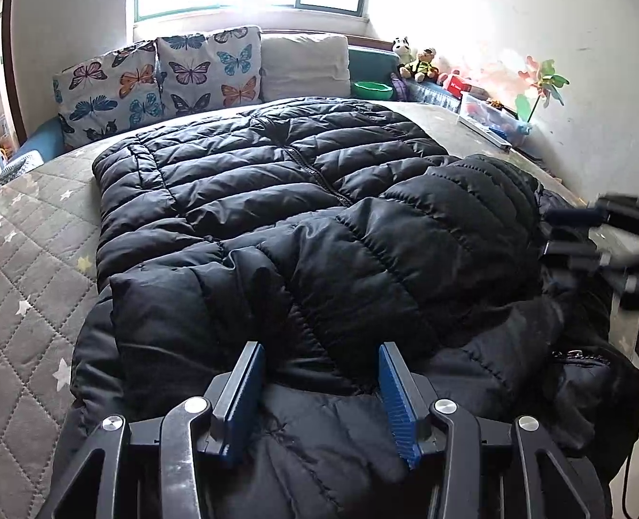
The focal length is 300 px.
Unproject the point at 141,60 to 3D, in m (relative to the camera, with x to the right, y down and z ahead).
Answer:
(-0.874, -0.992, 1.003)

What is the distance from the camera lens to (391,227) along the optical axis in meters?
0.148

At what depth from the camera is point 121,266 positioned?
0.151 m

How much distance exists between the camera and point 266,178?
0.777 ft

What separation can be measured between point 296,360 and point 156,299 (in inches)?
2.56

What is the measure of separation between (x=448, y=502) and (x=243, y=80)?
169.0 cm

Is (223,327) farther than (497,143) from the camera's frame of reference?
No

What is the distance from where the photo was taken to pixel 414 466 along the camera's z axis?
0.192ft

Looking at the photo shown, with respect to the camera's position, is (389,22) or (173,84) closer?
(173,84)

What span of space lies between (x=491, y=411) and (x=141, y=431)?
13.5 cm

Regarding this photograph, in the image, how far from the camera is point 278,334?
12.4cm

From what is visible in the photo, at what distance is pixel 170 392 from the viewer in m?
0.096

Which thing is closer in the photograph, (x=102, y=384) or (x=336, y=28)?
(x=102, y=384)

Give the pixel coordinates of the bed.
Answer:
[7, 276]

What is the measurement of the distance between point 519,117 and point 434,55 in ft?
2.752

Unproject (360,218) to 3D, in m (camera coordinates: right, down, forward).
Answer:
(0.022, -0.022, 0.156)

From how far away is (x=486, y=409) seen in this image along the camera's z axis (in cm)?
10.2

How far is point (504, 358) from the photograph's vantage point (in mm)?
120

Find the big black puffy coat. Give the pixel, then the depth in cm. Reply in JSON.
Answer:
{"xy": [272, 208], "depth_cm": 20.6}
